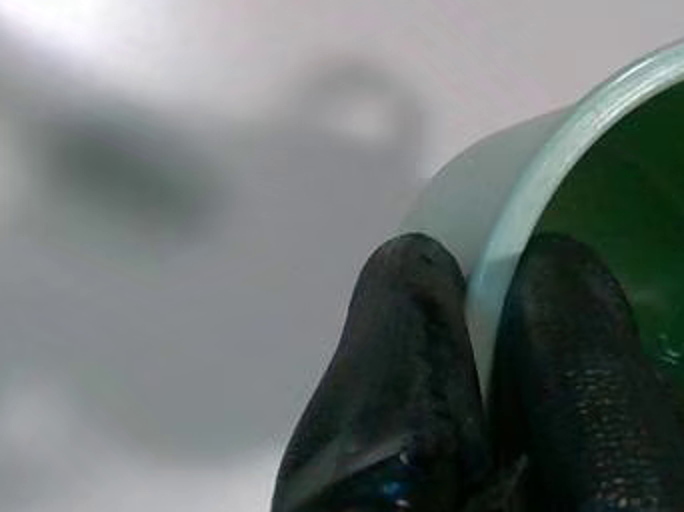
Q: What's the distance from my viewpoint to the point at (85, 123)?
A: Roughly 0.216 m
Q: Tell me the distance between the camera and the point at (99, 39).
A: Roughly 0.222 m
Q: Distance of the point at (565, 435) relative to the point at (93, 5)?
A: Roughly 0.200 m
Q: Depth check: is the point at (93, 5) in front of the point at (565, 435) from the camera's point of view?
A: Nope
Q: How far is the point at (509, 189) from where the picture was taken?
A: Roughly 0.085 m
Q: I'd like to know the distance between the point at (85, 123) and the point at (201, 105).
A: Roughly 0.030 m
